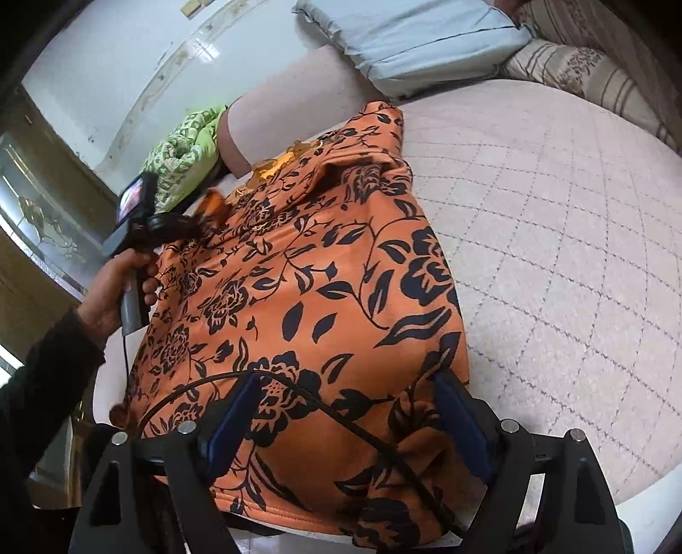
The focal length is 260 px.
Taking depth into account, point (126, 287) and point (250, 132) are 52 cm apart.
Taking depth into account, point (463, 296) and point (152, 260) are 27 cm apart.
Taking depth into account, point (301, 98) and point (439, 436) are 64 cm apart.
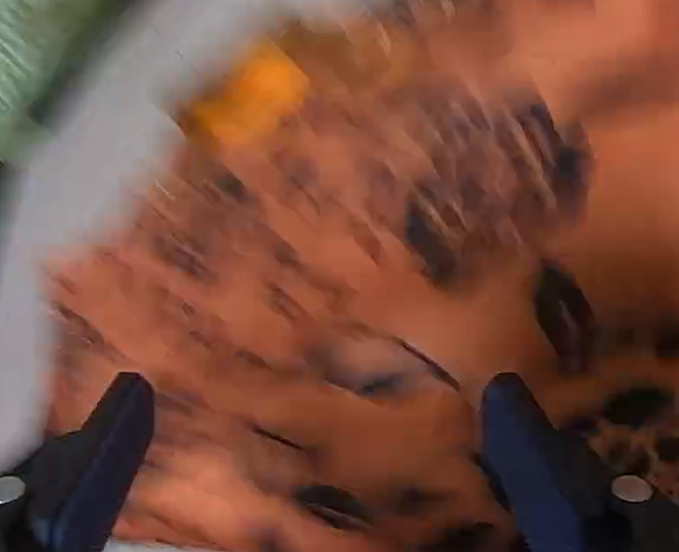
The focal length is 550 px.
Taking depth into account, point (316, 44) and point (114, 183) are 24 cm apart.
Taking depth into account, point (171, 318) and point (202, 139) are 10 cm apart.
Taking depth into account, point (119, 172) and point (423, 322) are 35 cm apart.
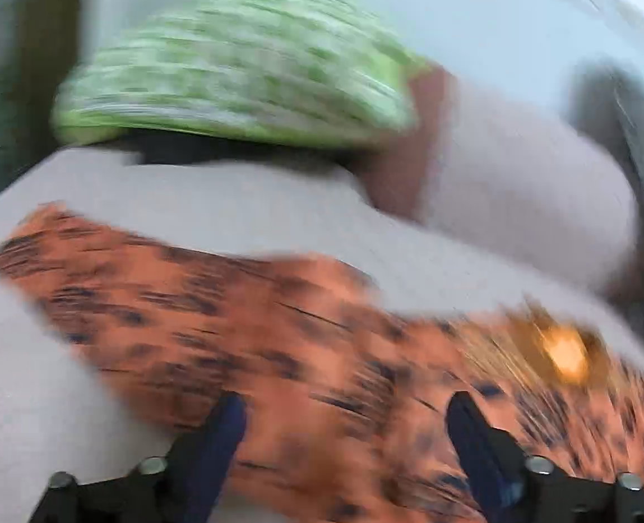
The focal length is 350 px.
Taking depth into account, point (401, 395) and point (216, 522) are 14 cm apart.
Taking depth into account, point (88, 387) and point (222, 422) are 18 cm apart.
Taking depth into account, point (65, 249) and point (125, 248) are 8 cm apart.
